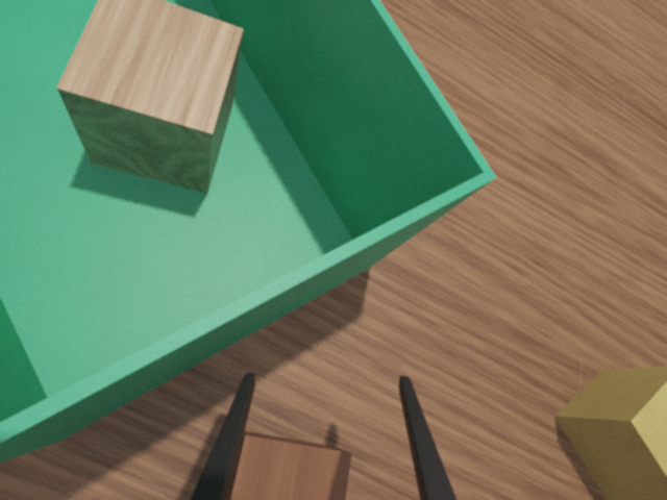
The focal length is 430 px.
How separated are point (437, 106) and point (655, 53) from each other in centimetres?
25.1

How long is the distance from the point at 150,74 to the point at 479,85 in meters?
0.152

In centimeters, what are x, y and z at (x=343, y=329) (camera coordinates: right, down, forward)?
(0.3, 2.7, 14.4)

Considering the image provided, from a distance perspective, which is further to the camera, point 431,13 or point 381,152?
point 431,13

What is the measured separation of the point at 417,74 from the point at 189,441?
0.372 ft

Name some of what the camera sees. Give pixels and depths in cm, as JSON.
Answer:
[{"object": "bin", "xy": [187, 254], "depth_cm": 13.3}, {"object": "block", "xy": [153, 90], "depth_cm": 10.7}]

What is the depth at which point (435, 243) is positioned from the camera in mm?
166

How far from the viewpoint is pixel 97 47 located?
0.349 feet

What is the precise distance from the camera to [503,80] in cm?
20.7

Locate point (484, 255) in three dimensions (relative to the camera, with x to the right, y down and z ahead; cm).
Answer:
(6.1, 0.2, 17.1)

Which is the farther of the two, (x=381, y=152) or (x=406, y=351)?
(x=406, y=351)

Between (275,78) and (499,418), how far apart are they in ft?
0.472

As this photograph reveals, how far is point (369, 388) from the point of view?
14.1cm

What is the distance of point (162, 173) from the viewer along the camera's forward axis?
132 mm

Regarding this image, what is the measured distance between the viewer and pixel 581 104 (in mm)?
219

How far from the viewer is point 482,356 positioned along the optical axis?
15.7cm

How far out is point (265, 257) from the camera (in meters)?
0.141

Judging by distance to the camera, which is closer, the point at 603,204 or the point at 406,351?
the point at 406,351
